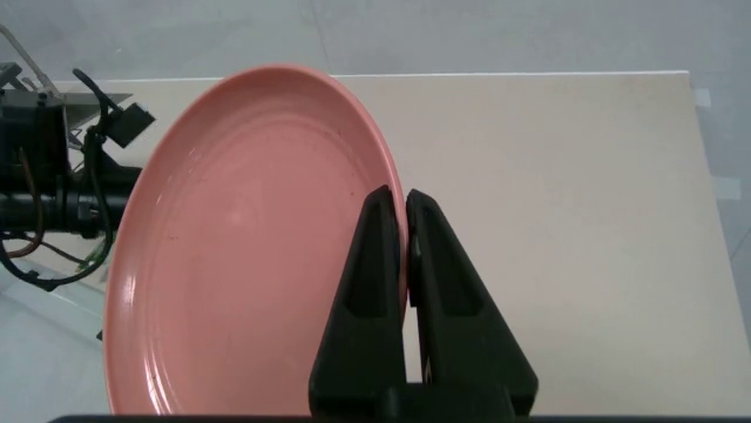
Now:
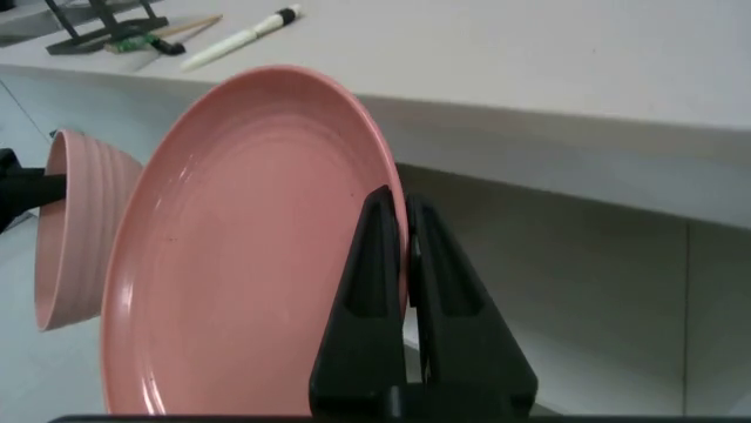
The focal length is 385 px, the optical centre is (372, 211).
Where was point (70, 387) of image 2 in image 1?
out of view
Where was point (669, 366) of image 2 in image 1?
out of view
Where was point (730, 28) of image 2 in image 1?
[551, 305]
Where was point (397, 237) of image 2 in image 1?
on the gripper
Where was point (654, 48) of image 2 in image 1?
hidden
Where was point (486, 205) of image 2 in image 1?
hidden
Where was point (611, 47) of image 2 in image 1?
hidden
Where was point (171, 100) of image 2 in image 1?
hidden
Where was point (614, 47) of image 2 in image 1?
hidden
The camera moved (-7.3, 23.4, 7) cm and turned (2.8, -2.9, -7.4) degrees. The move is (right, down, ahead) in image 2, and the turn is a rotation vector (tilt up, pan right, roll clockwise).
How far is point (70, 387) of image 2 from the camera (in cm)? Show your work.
Same point in image 1: out of view, so can't triangulate
Depth by eye: about 104.5 cm
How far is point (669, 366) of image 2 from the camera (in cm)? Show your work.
Same point in image 1: out of view, so can't triangulate
Depth by eye: about 42.1 cm
